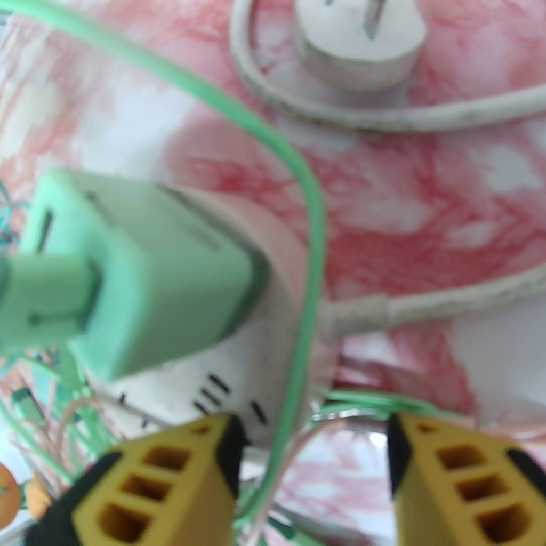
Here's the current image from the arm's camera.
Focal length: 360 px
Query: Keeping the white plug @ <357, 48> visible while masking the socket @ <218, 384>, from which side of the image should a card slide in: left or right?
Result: left
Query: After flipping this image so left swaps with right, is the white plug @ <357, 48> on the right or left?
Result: left
